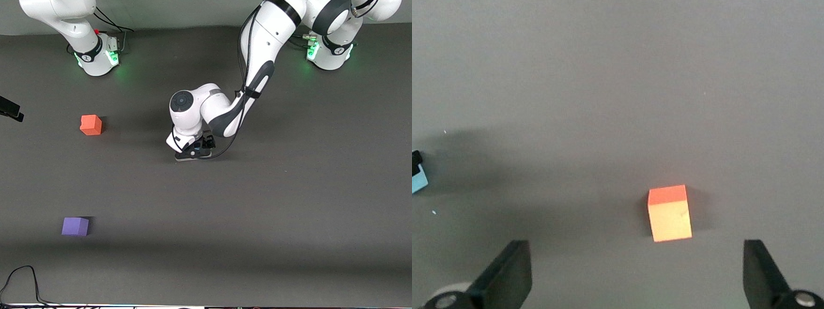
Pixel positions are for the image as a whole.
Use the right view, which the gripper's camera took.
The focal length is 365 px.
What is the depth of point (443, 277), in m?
0.661
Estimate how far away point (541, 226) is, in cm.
63.1
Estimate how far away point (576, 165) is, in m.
0.603
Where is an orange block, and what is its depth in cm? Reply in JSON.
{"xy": [669, 214], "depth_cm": 55.6}
